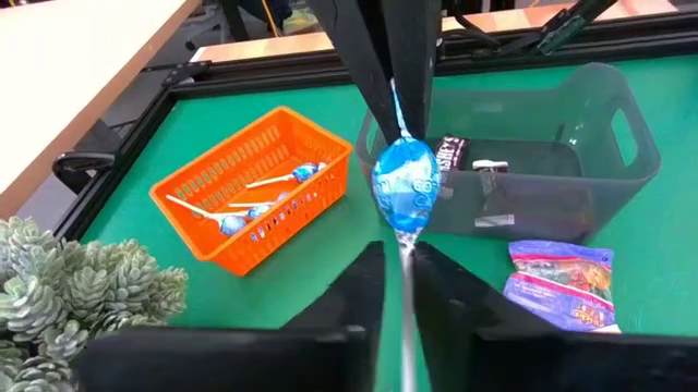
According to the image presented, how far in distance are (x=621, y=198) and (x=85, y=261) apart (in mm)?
331

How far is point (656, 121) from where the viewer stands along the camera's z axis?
345 mm

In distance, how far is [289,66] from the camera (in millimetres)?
522

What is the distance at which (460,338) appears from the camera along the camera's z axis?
6.5 cm

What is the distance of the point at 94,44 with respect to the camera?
0.694 metres

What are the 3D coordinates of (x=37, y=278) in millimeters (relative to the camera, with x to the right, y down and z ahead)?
(-145, 36, 161)

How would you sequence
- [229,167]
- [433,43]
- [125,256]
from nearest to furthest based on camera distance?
[433,43] → [125,256] → [229,167]

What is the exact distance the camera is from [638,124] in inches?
9.41

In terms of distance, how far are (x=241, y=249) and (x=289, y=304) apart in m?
0.058

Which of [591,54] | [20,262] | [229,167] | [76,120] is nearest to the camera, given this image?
[20,262]

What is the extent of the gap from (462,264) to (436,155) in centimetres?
10.8

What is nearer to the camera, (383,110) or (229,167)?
(383,110)

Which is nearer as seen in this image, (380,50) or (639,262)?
(380,50)

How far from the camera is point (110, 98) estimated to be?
0.567 m

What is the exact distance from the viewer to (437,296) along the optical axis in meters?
0.077

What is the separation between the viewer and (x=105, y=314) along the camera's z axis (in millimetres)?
186

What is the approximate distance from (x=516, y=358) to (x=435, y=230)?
0.258 metres

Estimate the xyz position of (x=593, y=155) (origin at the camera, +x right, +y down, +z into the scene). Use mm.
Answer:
(208, -38, 301)

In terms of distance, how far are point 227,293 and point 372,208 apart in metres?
0.147

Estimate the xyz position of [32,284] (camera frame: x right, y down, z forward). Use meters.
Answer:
(-0.144, 0.039, 0.157)

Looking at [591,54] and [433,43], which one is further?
[591,54]

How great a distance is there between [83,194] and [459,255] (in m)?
0.402

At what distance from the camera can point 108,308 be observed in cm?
18.8
